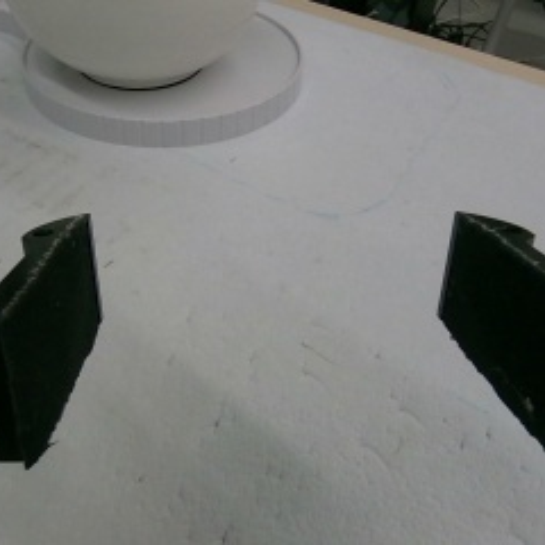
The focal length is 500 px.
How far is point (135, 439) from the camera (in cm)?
14.9
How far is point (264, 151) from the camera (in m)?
0.254
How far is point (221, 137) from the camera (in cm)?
25.8
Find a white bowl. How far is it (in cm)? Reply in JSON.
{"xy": [139, 42], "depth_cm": 22.4}
